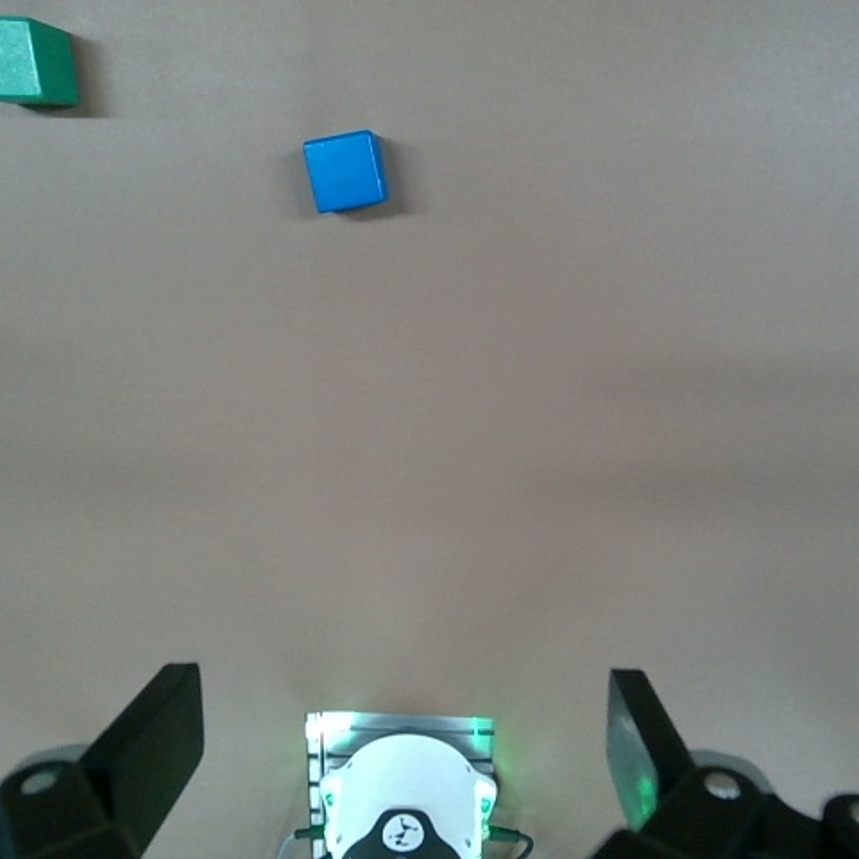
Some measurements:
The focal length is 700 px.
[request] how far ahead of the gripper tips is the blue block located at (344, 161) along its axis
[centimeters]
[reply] 35.5
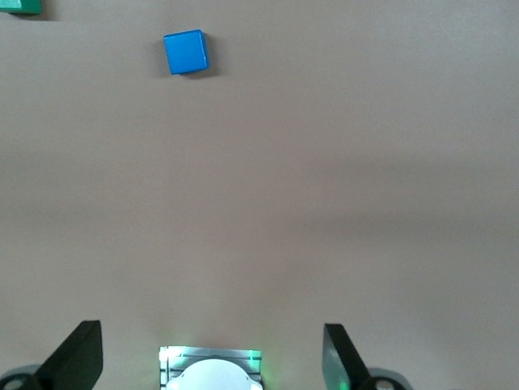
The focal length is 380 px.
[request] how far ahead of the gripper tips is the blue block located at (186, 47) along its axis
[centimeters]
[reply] 35.5
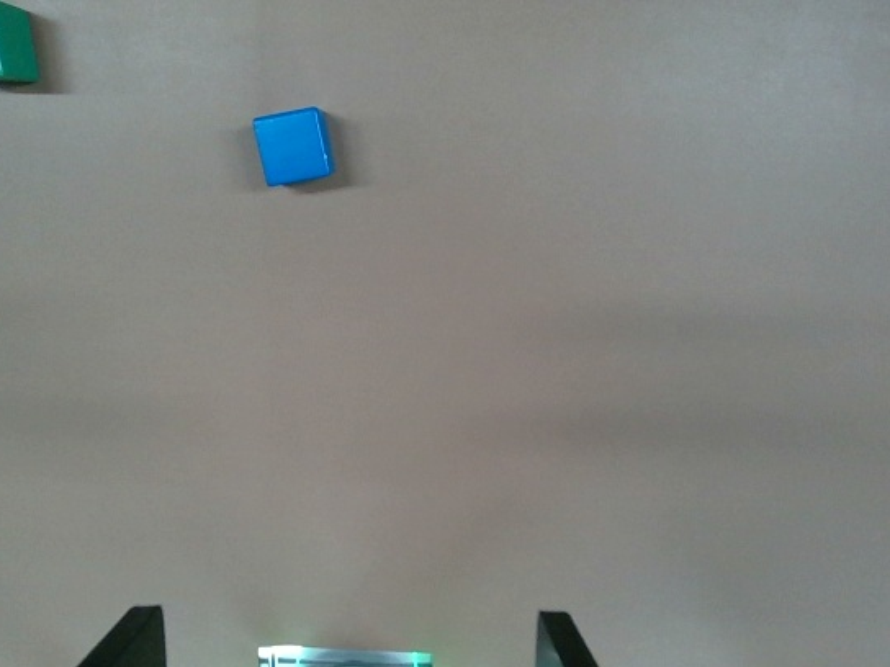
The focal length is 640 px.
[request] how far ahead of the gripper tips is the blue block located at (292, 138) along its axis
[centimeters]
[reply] 33.5
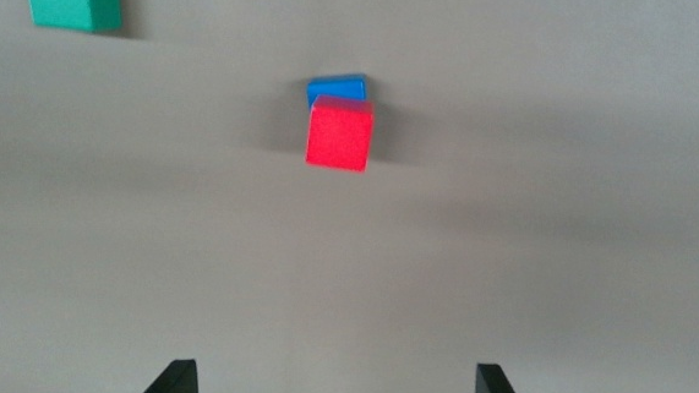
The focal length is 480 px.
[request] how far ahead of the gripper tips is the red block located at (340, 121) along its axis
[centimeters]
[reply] 22.0
